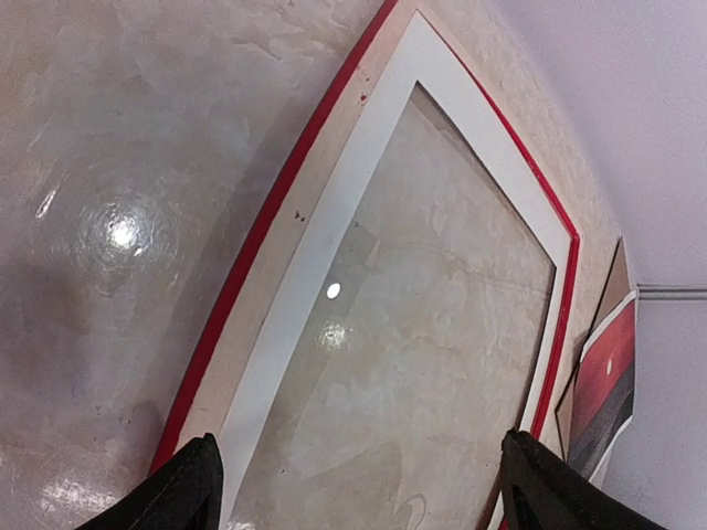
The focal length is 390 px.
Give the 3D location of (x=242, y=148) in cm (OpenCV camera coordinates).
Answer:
(-5.1, -5.3, 16.7)

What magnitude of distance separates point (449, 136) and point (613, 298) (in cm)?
48.8

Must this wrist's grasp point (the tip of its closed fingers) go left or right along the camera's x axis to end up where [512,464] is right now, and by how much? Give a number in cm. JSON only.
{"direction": "right", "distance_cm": 3.9}

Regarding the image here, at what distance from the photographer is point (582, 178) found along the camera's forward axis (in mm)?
465

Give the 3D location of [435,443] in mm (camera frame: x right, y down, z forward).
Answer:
(56, 123, 249)

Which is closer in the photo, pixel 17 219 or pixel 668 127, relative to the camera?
pixel 17 219

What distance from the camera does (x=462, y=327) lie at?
267 millimetres

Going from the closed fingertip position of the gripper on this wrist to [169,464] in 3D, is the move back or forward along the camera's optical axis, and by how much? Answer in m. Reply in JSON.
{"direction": "back", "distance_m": 0.020}

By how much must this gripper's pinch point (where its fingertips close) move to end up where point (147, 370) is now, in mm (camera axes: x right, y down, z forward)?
(-84, -9, 44)

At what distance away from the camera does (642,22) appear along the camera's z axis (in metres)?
0.284

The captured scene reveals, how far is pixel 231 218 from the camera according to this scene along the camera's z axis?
164 millimetres

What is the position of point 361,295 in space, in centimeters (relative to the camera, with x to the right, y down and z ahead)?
(0.4, 1.6, 21.0)

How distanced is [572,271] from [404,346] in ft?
0.863

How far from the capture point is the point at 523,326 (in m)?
0.329

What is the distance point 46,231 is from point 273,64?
131 mm

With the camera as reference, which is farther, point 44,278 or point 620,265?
point 620,265

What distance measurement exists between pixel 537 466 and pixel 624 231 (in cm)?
74.7

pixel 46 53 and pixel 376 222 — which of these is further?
pixel 376 222

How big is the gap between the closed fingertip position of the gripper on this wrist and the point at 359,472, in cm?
13.1

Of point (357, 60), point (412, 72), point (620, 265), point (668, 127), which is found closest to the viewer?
point (357, 60)

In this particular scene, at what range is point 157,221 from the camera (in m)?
0.143

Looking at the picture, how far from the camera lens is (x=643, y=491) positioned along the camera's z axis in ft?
1.922

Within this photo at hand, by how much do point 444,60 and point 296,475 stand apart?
11.59 inches

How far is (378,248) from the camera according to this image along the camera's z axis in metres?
0.218

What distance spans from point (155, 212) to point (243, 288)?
5.0 cm

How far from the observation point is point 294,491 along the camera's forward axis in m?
0.178

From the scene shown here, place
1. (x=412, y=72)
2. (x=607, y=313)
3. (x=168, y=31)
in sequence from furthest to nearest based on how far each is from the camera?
(x=607, y=313) > (x=412, y=72) > (x=168, y=31)
